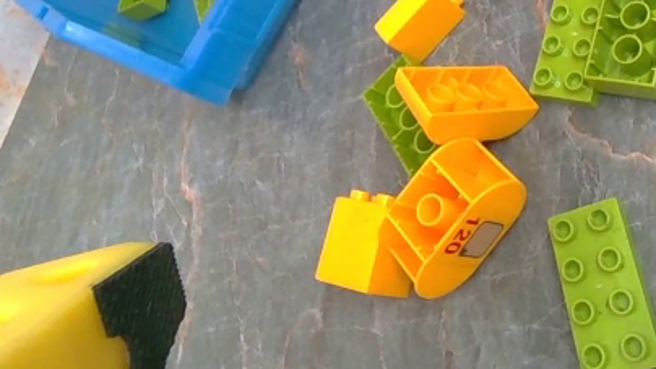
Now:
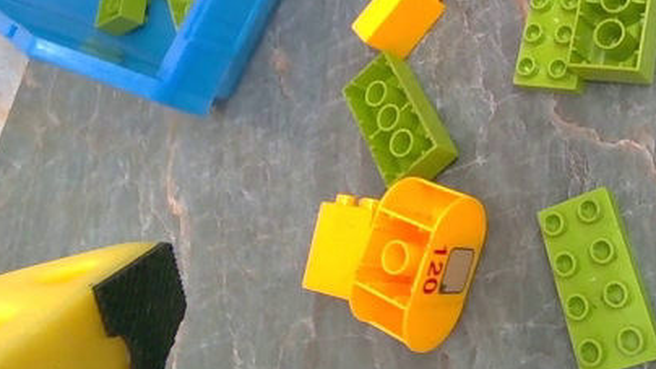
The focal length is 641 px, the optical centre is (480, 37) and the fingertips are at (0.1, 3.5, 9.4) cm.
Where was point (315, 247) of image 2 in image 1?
[329, 239]
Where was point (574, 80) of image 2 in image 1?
[589, 92]
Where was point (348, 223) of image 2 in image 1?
[362, 218]
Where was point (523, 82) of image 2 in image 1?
[539, 91]
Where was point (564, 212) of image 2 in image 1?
[574, 219]
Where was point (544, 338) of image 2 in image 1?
[548, 341]
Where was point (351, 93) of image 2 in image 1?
[373, 93]
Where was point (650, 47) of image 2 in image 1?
out of view
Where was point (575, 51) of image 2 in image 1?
[592, 64]
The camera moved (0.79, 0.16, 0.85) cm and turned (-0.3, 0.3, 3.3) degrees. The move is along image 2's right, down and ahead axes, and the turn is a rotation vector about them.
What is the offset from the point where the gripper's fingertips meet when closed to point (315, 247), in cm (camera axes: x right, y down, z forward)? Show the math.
Match in image 1: (329, 239)
Lens distortion: small
Without the rotation = (329, 239) rotated by (0.3, -0.3, -3.3) degrees = (337, 244)
Disparity in x = 337 - 315 = 22 px
Pixels from centre = 337 - 480 = -143 px
Depth = (focal length * move right - pixels from centre * move ahead) / disparity = (641 * 0.79 - (-143) * 0.85) / 22 = (506.39 - (-121.55)) / 22 = 627.94 / 22 = 28.5 cm
Right of the camera = (x - centre x) * depth / focal length = (315 - 480) * 28.5 / 641 = -7.3 cm
Down from the camera = (y - centre y) * depth / focal length = (247 - 37) * 28.5 / 641 = 9.3 cm
From the fingertips = (right, down, depth) - fingertips = (-7.3, 9.3, 28.5) - (0.1, 3.5, 9.4) = (-7.4, 5.8, 19.1) cm
If I closed now, would that point be between the fingertips? no
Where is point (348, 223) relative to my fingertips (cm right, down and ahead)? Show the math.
Match in image 1: (362, 218)
Lens distortion: small
Without the rotation = (362, 218) rotated by (0.3, -0.3, -3.3) degrees = (369, 221)
Disparity in x = 369 - 348 = 21 px
Pixels from centre = 369 - 480 = -111 px
Depth = (focal length * move right - pixels from centre * move ahead) / disparity = (641 * 0.79 - (-111) * 0.85) / 21 = (506.39 - (-94.35)) / 21 = 600.74 / 21 = 28.6 cm
Right of the camera = (x - centre x) * depth / focal length = (348 - 480) * 28.6 / 641 = -5.9 cm
Down from the camera = (y - centre y) * depth / focal length = (223 - 37) * 28.6 / 641 = 8.3 cm
From the fingertips = (right, down, depth) - fingertips = (-5.9, 8.3, 28.6) - (0.1, 3.5, 9.4) = (-6.0, 4.8, 19.2) cm
If I closed now, would that point be between the fingertips? no
